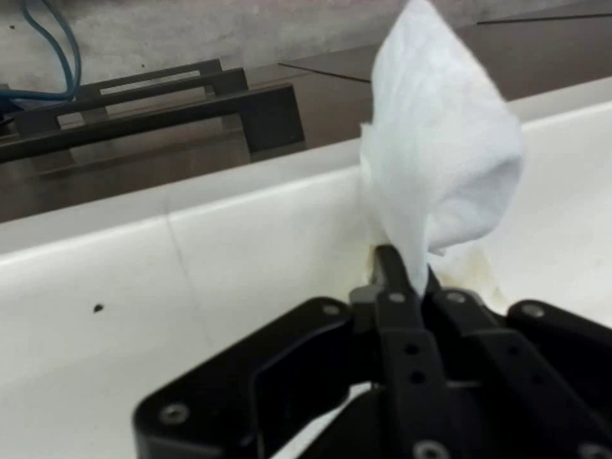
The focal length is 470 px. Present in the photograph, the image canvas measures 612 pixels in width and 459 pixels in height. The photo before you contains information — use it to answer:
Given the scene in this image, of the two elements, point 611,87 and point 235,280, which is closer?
point 235,280

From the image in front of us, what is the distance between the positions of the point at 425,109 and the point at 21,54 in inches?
38.12

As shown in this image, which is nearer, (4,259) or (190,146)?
(4,259)

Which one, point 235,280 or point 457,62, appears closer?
point 457,62

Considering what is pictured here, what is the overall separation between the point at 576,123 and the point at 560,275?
0.234 ft

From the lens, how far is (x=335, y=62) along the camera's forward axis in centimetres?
73.1

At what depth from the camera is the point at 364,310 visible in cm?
13.0

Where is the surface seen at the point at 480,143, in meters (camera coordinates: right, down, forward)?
(0.054, -0.026, 0.144)

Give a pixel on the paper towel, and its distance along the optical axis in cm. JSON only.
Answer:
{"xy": [442, 141], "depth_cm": 14.2}

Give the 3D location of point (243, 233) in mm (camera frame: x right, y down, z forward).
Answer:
(-23, 2, 173)

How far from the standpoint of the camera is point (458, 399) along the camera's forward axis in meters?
0.091

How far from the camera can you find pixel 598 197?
20.9cm

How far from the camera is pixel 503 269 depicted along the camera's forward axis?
209mm

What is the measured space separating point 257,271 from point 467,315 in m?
0.086

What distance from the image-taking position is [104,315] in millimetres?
170

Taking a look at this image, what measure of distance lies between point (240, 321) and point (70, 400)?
0.070 meters

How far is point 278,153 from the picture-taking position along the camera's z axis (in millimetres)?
278

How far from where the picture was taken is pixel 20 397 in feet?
0.567
